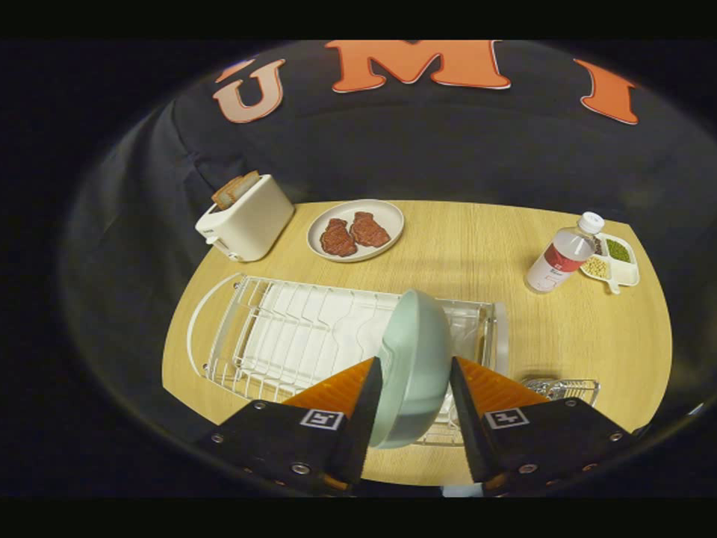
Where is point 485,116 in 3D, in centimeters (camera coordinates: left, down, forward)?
(-19.7, -31.0, 30.4)

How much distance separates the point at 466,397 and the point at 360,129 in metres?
0.500

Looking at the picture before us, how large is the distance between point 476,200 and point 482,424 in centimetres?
51.1

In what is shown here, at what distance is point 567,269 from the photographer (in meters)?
0.227

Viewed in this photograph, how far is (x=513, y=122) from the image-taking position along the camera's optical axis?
0.289 meters

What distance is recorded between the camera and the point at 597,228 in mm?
164

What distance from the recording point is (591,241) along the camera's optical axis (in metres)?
0.184

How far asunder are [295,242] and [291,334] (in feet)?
0.769

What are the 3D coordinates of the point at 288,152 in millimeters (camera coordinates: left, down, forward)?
(179, -310, 504)

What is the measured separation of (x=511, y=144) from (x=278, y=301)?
1.768 ft

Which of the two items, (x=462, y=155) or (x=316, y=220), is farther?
(x=316, y=220)

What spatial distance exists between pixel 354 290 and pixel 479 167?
1.175ft

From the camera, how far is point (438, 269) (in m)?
0.387

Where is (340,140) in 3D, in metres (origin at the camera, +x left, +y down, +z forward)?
(0.050, -0.302, 0.444)

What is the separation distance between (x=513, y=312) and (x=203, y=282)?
0.696 m

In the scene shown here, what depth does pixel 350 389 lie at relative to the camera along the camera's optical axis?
10.5 cm

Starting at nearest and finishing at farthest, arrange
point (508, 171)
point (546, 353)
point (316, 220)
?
point (546, 353) < point (508, 171) < point (316, 220)

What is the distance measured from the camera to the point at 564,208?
0.382 metres

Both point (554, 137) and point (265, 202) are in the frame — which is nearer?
point (554, 137)

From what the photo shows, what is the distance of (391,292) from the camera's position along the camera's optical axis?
38.2 centimetres

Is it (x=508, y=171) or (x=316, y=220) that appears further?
(x=316, y=220)

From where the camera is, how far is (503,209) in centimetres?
42.8

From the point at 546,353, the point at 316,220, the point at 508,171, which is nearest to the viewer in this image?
the point at 546,353
